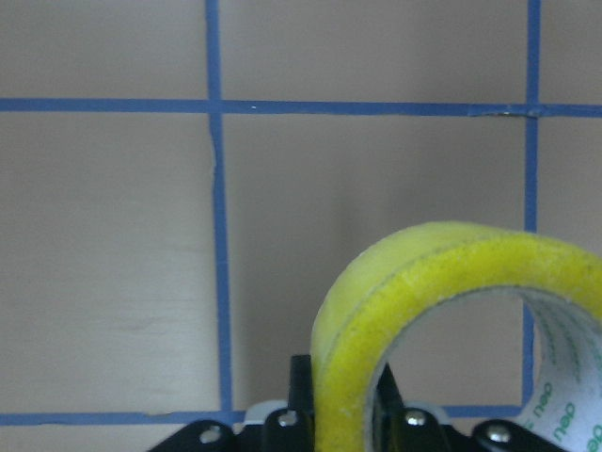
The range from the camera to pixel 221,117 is 13.0 in.
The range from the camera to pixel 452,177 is 13.4 in.
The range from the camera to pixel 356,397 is 4.9 in.
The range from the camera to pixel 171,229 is 13.1 in.
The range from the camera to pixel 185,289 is 13.2 in.
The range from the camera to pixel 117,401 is 13.3 in.
